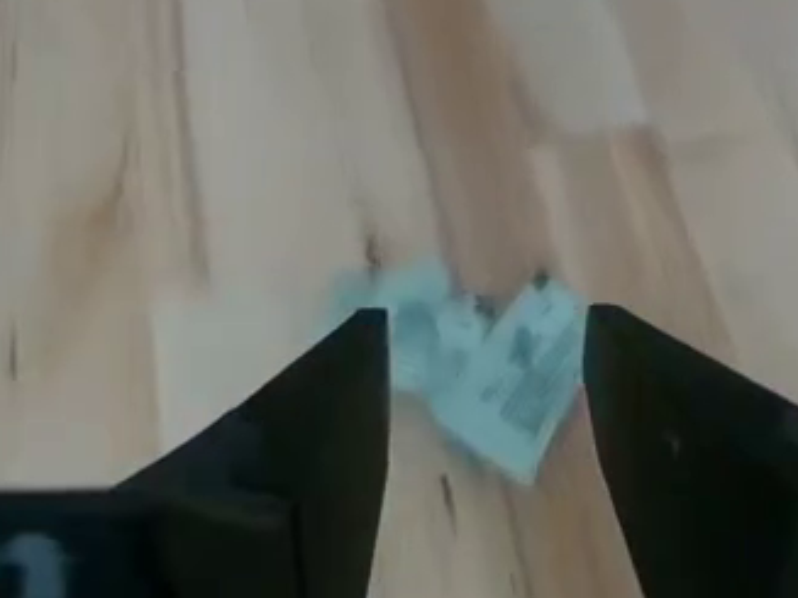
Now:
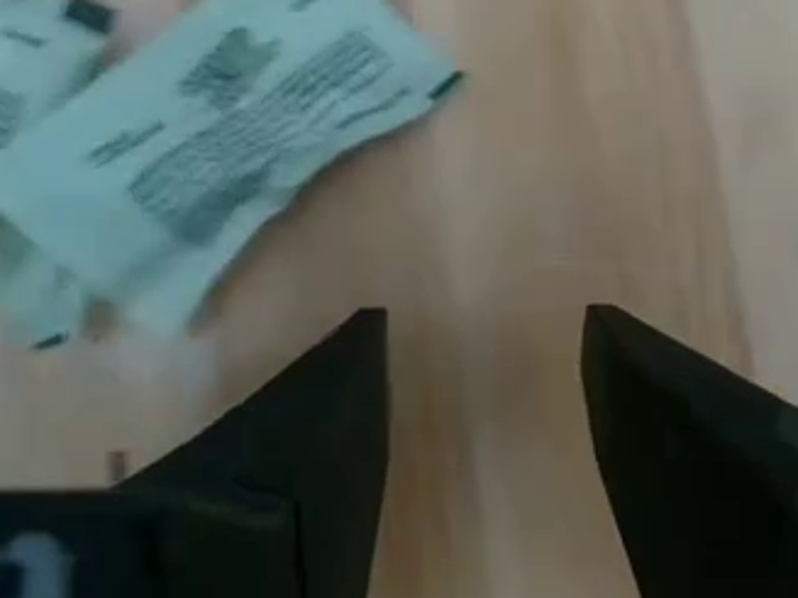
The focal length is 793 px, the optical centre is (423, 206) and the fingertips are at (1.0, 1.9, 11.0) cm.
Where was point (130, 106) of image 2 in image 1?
[489, 371]
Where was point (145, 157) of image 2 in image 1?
[502, 396]
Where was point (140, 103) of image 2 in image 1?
[492, 369]
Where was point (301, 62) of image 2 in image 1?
[553, 342]
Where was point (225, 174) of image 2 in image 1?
[537, 401]
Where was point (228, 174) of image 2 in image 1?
[538, 401]
